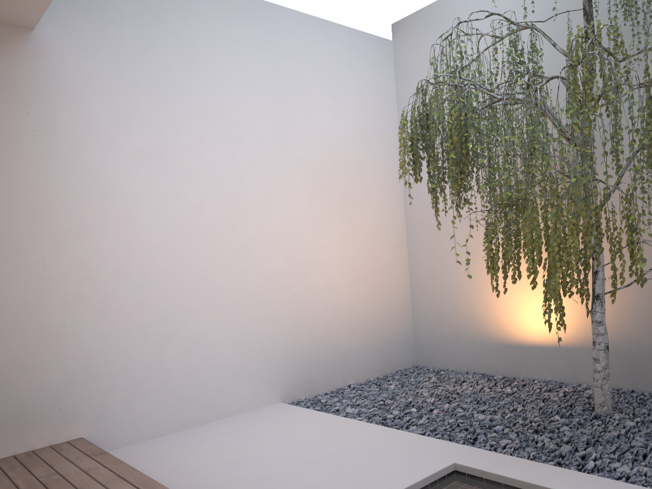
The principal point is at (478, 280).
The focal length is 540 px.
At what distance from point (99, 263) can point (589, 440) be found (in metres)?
3.23

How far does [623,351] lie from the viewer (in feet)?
12.9

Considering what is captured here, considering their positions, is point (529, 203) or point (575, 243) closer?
point (575, 243)

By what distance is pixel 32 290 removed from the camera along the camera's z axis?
3.13 metres

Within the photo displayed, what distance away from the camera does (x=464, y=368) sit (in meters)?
4.98

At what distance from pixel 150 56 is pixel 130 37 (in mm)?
148

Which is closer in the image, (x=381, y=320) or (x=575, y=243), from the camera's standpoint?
(x=575, y=243)

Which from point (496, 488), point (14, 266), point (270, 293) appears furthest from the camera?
point (270, 293)

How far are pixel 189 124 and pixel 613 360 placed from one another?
354 centimetres

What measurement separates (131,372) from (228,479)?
4.27 ft

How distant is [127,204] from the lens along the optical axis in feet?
11.5

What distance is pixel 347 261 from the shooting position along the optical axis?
4.81 metres

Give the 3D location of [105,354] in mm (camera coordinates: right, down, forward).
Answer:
(-2352, 468, 3404)

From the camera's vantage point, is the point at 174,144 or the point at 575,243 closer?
the point at 575,243

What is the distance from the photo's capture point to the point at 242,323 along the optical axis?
13.4ft

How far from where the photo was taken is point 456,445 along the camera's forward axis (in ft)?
9.85

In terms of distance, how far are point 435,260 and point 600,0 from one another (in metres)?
2.54

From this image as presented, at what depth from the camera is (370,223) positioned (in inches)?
197

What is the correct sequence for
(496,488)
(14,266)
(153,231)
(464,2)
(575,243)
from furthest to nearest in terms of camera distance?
(464,2), (153,231), (14,266), (496,488), (575,243)

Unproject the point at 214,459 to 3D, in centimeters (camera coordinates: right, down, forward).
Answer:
(-150, 104, 311)

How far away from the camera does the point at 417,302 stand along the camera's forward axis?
532cm

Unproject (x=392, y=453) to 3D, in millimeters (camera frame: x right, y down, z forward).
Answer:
(-449, 955, 2968)

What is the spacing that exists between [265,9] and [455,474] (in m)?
3.85
